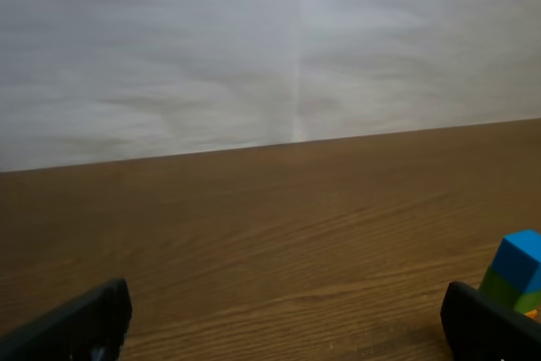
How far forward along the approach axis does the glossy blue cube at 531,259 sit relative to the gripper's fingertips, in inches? 3.8in
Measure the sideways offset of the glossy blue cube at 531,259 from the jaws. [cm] 14.9cm right
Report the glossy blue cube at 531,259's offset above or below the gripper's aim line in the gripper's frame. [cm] 5.8cm down
